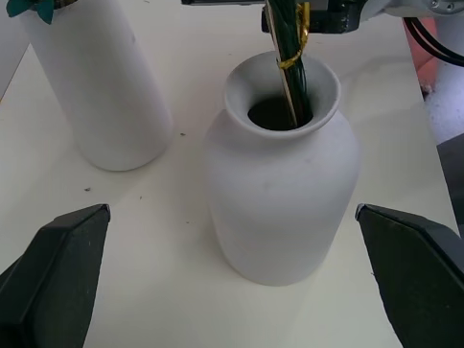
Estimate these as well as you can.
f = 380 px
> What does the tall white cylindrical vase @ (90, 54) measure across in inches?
2.5 inches
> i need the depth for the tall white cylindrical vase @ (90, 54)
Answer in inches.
8.7 inches
